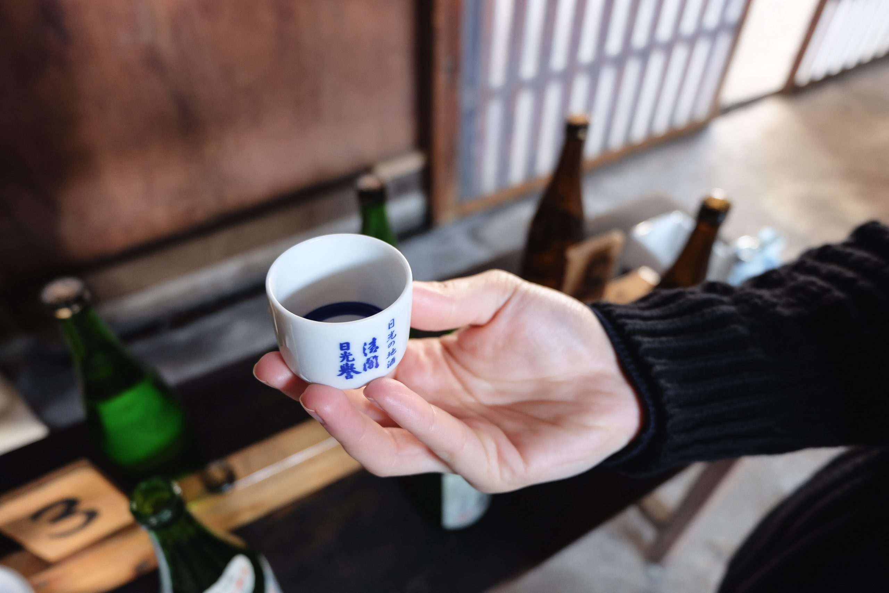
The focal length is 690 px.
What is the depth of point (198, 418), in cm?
63.4
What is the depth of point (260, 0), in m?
0.991
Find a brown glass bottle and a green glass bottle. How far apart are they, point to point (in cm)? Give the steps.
Brown glass bottle: pixel (558, 212), depth: about 71.9 cm
Green glass bottle: pixel (420, 489), depth: about 54.5 cm
Offset across the image: about 27.6 cm
Depth offset = 71.9 - 54.5 = 17.4 cm
Straight-line distance = sqrt(offset across the image^2 + depth offset^2) = sqrt(27.6^2 + 17.4^2) = 32.6 cm
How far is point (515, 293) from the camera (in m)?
0.509
